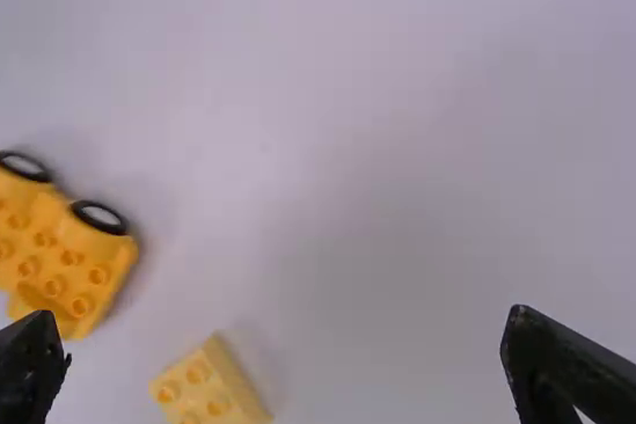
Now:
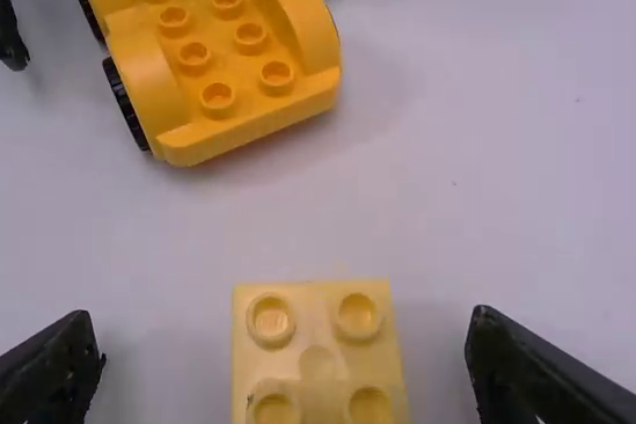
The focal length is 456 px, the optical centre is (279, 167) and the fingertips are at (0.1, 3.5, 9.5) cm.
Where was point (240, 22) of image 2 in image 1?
[59, 253]
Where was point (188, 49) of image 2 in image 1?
[47, 290]
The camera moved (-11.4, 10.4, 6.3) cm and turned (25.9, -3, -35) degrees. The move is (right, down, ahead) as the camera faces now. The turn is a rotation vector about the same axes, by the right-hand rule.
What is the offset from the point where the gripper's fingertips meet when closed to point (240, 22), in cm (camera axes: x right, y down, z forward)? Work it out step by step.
Match in image 1: (59, 253)
Lens distortion: small
Without the rotation = (59, 253) rotated by (-25.9, 3, 35) degrees = (-14, 317)
Shift in y = 317 − 22 = 295 px
Pixels from centre = 317 − 167 = 150 px
Depth = (focal length × move down − pixels from centre × move ahead) ÷ shift = (456 × 10.4 − 150 × 6.3) ÷ 295 = (4742.4 − 945) ÷ 295 = 3797.4 ÷ 295 = 12.9 cm
Right of the camera = (x − centre x) × depth ÷ focal length = (240 − 279) × 12.9 ÷ 456 = -1.1 cm
Down from the camera = (y − centre y) × depth ÷ focal length = (22 − 167) × 12.9 ÷ 456 = -4.1 cm
Offset = (right, down, depth) − fingertips = (-1.1, -4.1, 12.9) − (0.1, 3.5, 9.5) = (-1.2, -7.6, 3.4) cm
Between the fingers? no
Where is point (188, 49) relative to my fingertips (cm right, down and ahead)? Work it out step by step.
Match in image 1: (47, 290)
Lens distortion: small
Without the rotation = (47, 290) rotated by (-25.9, 3, 35) degrees = (-58, 344)
Shift in y = 344 − 49 = 295 px
Pixels from centre = 344 − 167 = 177 px
Depth = (focal length × move down − pixels from centre × move ahead) ÷ shift = (456 × 10.4 − 177 × 6.3) ÷ 295 = (4742.4 − 1115.1) ÷ 295 = 3627.3 ÷ 295 = 12.3 cm
Right of the camera = (x − centre x) × depth ÷ focal length = (188 − 279) × 12.3 ÷ 456 = -2.5 cm
Down from the camera = (y − centre y) × depth ÷ focal length = (49 − 167) × 12.3 ÷ 456 = -3.2 cm
Offset = (right, down, depth) − fingertips = (-2.5, -3.2, 12.3) − (0.1, 3.5, 9.5) = (-2.6, -6.7, 2.8) cm
Between the fingers? no
